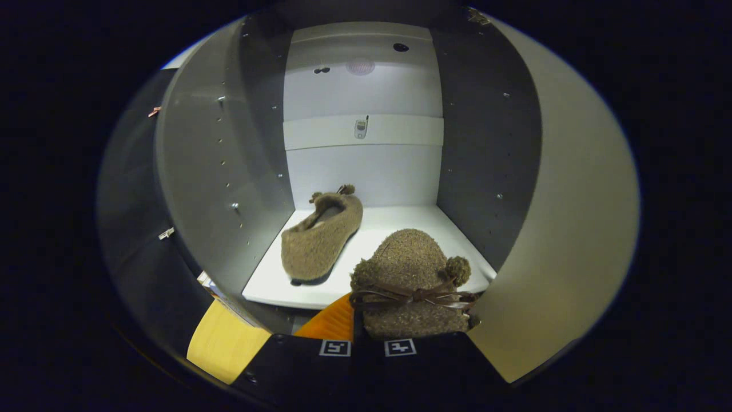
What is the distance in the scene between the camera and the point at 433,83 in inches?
11.99

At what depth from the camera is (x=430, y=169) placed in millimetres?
406

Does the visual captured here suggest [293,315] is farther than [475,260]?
Yes

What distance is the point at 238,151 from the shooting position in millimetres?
208

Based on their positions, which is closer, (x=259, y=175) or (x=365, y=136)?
(x=259, y=175)

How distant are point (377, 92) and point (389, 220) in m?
0.320

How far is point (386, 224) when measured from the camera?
14.76 inches

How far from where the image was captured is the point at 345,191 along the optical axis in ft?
1.373

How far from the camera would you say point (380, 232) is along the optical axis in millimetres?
346

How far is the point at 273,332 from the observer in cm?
22.8

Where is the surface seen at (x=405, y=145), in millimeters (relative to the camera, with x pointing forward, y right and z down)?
(378, 75, -170)

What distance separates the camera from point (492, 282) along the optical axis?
19.4 cm

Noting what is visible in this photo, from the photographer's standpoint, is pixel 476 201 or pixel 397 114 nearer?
pixel 476 201

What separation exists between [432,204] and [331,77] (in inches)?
16.65

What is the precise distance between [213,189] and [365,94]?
1.143ft

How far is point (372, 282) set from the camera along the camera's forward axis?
0.118 metres

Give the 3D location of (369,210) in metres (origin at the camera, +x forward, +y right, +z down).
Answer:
(0.434, -0.005, -0.007)

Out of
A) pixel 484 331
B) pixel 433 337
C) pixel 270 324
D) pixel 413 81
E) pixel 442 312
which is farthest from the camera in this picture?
pixel 413 81

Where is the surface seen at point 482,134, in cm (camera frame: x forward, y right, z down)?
(22.0, 16.5, -13.4)

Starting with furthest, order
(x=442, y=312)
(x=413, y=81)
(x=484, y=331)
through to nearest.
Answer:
(x=413, y=81), (x=484, y=331), (x=442, y=312)

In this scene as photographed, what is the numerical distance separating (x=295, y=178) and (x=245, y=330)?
1.767ft

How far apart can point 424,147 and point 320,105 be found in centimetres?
25.0

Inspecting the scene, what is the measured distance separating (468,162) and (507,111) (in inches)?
5.36
